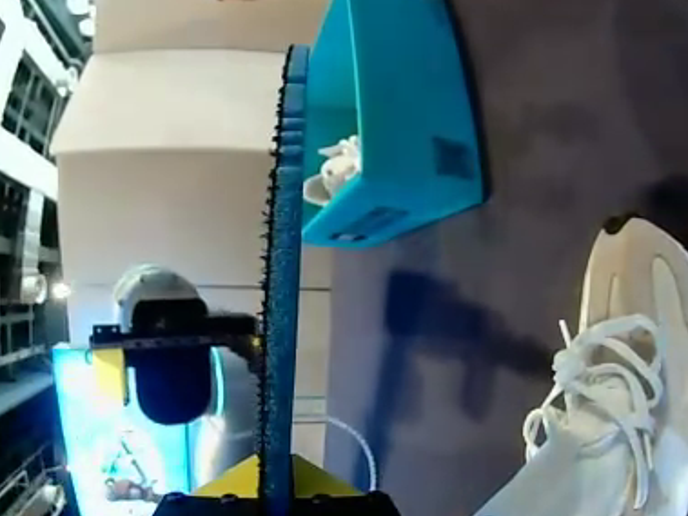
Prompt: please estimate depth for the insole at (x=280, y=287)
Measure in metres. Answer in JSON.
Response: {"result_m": 0.080}

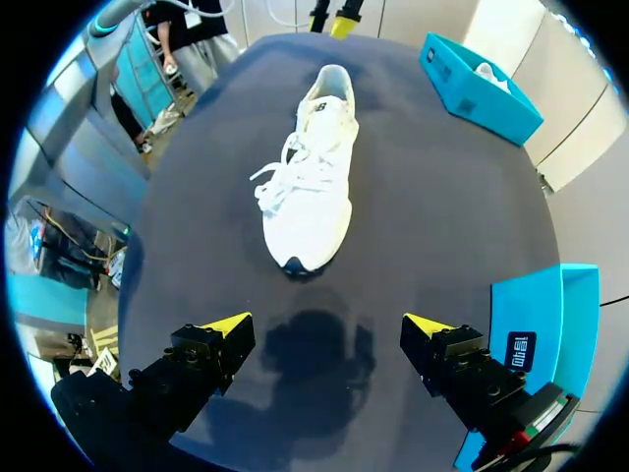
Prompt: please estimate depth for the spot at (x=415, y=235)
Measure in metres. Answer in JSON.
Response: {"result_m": 0.273}

